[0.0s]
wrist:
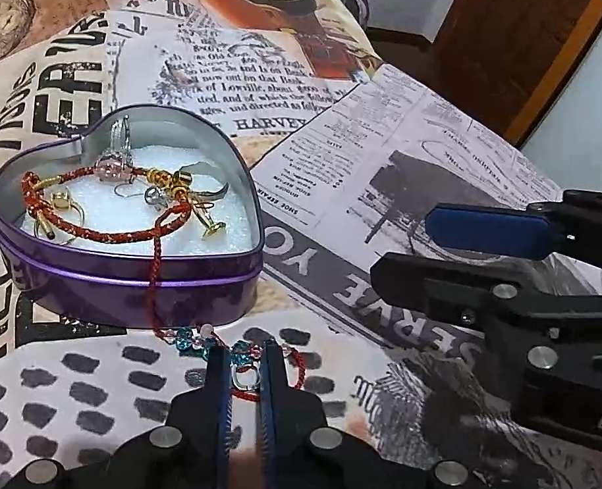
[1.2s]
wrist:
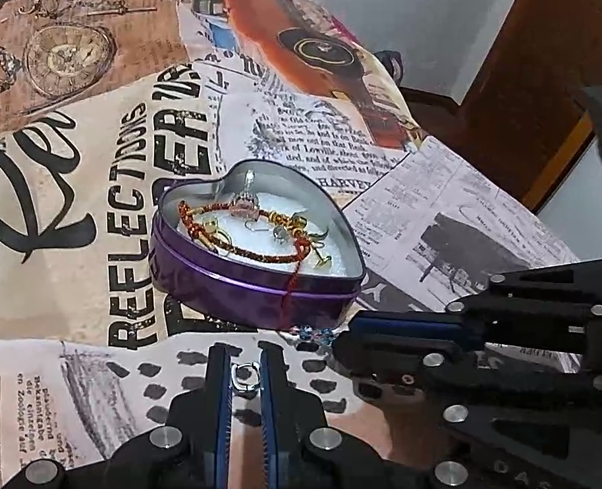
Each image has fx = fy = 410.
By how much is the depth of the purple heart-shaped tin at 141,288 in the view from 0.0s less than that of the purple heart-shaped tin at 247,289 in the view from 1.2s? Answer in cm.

5.2

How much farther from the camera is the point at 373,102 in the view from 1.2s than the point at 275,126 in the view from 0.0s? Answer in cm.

38.0

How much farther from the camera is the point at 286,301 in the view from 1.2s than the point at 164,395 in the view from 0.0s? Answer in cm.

5.9

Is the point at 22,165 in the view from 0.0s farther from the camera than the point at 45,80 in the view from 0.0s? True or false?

false

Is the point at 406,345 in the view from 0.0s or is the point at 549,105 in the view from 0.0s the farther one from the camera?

point at 549,105 in the view from 0.0s

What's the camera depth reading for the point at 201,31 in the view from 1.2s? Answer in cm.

49.7

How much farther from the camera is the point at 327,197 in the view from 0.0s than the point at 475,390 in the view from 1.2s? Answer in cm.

8.5

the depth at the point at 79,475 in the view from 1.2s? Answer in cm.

6.1

